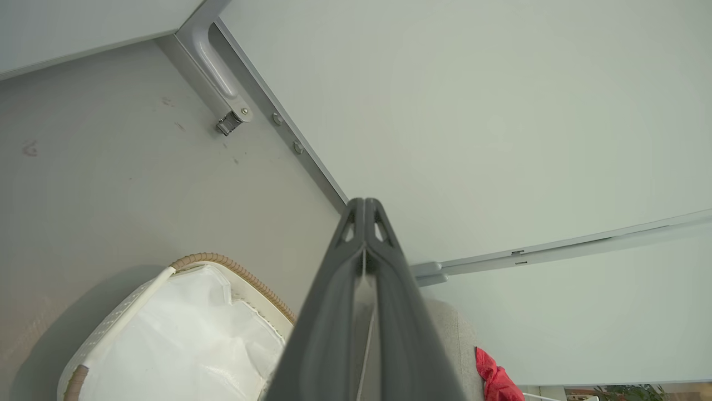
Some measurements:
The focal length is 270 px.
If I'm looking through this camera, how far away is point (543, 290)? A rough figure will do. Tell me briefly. In this image, the depth of point (543, 290) is roughly 90cm.
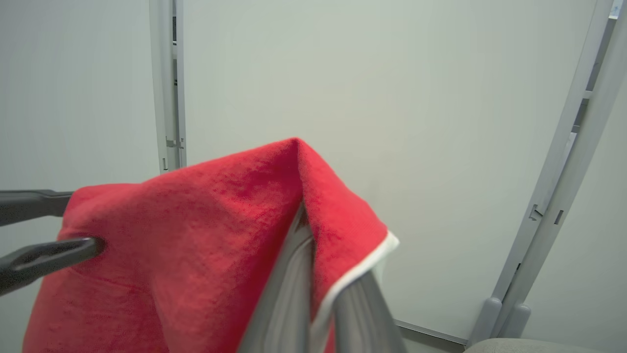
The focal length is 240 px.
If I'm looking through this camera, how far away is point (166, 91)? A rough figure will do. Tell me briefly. In this image, the depth of point (166, 91) is roughly 66cm.
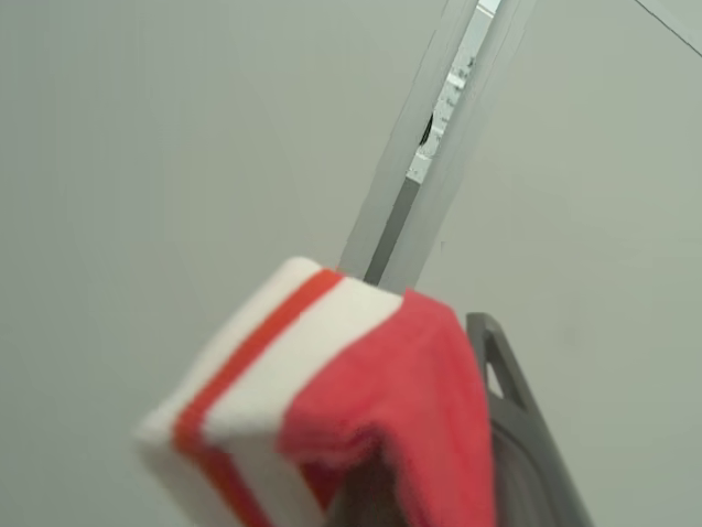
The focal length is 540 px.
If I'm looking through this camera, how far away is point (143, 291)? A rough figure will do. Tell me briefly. In this image, the depth of point (143, 291) is roughly 55cm.
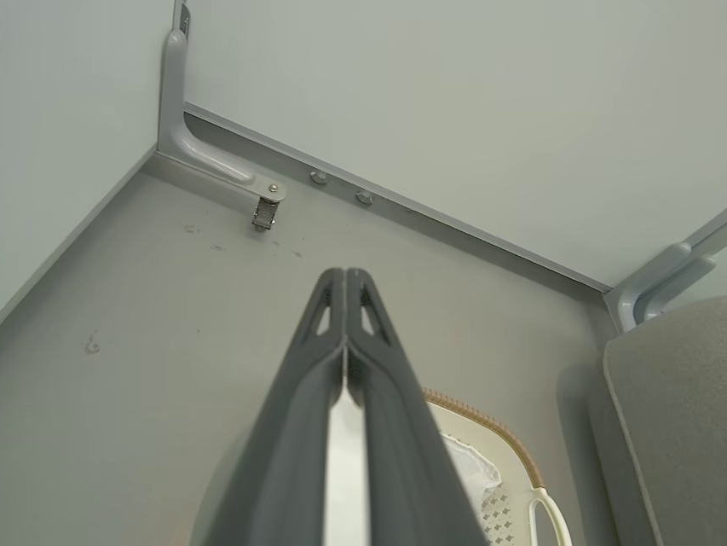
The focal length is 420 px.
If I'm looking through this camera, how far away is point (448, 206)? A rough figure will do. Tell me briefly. In this image, the depth of point (448, 206) is roughly 79cm.
